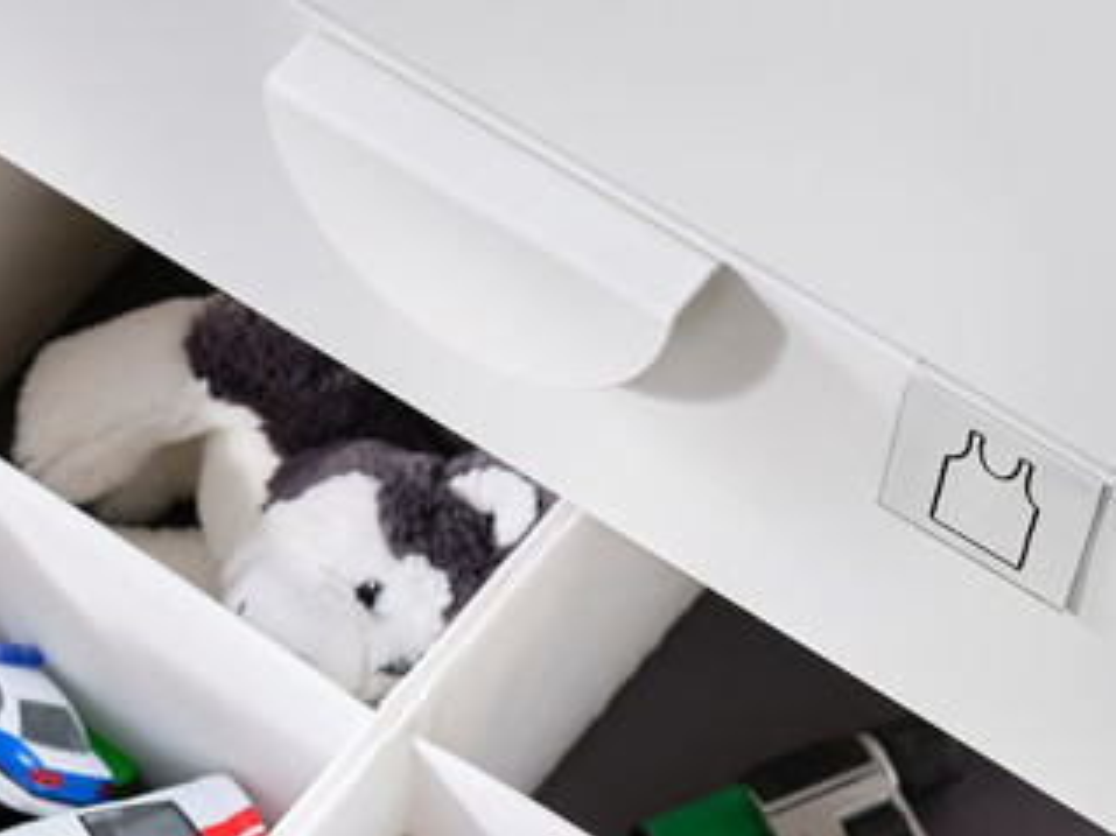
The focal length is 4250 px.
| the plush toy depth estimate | 1.67 m. |
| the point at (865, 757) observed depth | 1.67 m. |
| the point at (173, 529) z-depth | 1.73 m. |
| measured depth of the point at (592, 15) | 1.18 m. |
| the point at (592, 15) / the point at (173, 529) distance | 0.57 m. |
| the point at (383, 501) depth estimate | 1.63 m. |
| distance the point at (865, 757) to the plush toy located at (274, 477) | 0.26 m. |
